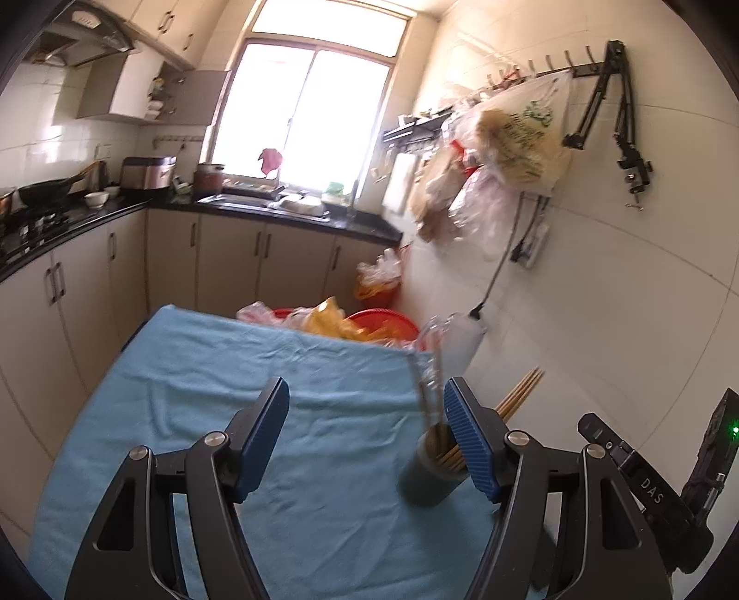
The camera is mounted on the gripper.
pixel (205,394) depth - 0.4 m.
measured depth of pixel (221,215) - 1.3 m.
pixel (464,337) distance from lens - 0.5 m.
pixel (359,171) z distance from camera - 1.8 m.
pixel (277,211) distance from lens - 1.4 m.
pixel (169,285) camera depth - 1.4 m.
